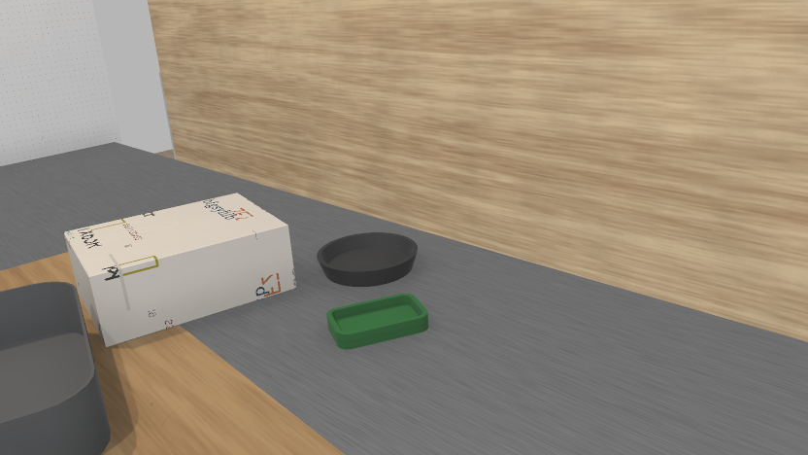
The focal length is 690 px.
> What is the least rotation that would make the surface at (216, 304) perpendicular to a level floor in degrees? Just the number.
0
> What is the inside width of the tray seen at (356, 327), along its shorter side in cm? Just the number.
3.6
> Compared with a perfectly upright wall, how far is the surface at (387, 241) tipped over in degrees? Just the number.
18
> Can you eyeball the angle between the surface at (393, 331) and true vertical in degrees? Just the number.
0
